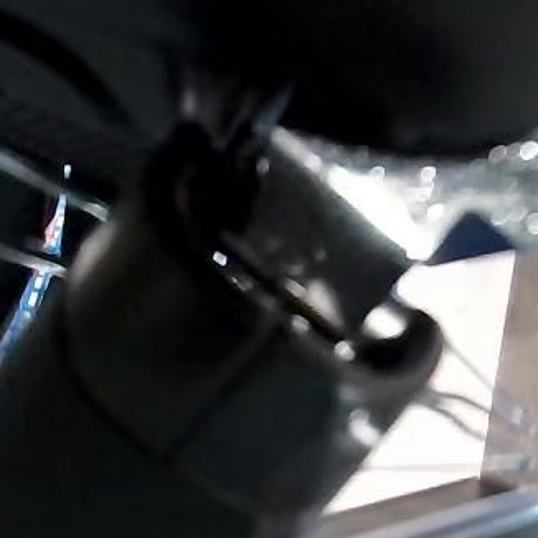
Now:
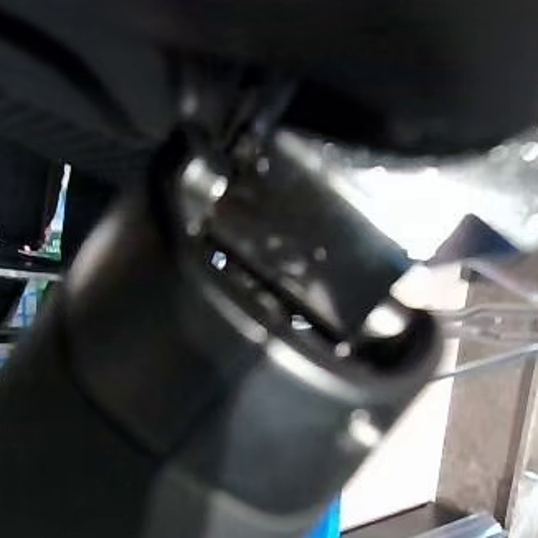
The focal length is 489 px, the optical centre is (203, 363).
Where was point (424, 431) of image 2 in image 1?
[468, 399]
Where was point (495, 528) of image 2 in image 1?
out of view
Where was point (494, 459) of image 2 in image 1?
out of view
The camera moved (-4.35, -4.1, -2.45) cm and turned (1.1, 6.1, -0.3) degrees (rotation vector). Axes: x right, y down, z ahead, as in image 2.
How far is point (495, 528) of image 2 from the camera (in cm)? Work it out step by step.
Match in image 1: out of view, so can't triangulate
Estimated depth ≈ 74.8 cm
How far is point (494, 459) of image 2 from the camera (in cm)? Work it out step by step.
Match in image 1: out of view, so can't triangulate
Estimated depth ≈ 76.6 cm
